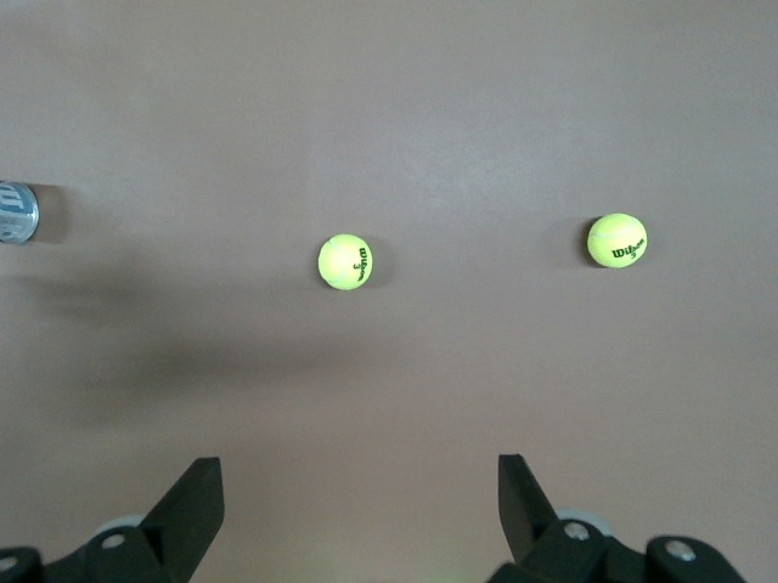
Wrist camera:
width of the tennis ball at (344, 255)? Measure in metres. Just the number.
0.064
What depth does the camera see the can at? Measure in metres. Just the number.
0.561
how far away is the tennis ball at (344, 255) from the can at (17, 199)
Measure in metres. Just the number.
0.401
